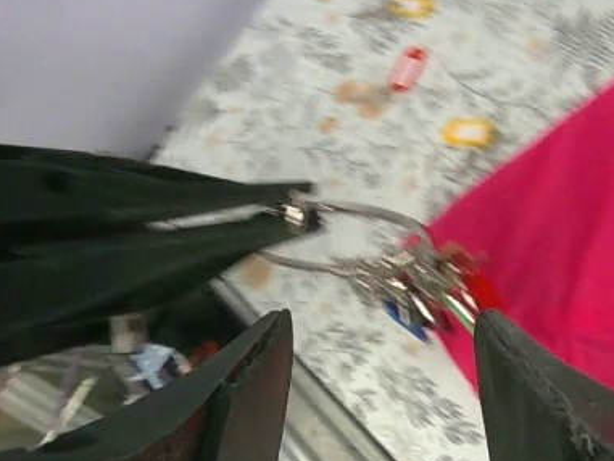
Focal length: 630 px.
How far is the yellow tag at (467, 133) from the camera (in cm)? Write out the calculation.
Real size ≈ 4.8 cm
Opposite edges: (443, 133), (495, 133)
Apparent size = 495 − 443 = 52 px
Distance from the camera = focal length × real size / apparent size = 630 × 4.8 / 52 = 58.2 cm
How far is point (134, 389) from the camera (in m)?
0.66
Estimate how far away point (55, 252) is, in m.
0.19
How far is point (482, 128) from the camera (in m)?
0.55
